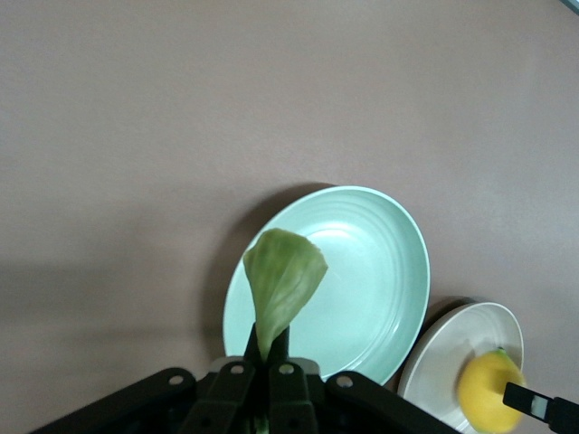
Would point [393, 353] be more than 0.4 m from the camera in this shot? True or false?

false

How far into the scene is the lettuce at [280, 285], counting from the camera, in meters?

0.140 m, roughly.

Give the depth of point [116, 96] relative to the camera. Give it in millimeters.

217 mm, roughly.

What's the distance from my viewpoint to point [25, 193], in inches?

8.0 in, roughly.

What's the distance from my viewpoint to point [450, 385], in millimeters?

The depth is 408 mm.

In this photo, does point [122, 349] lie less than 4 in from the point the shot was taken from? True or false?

false

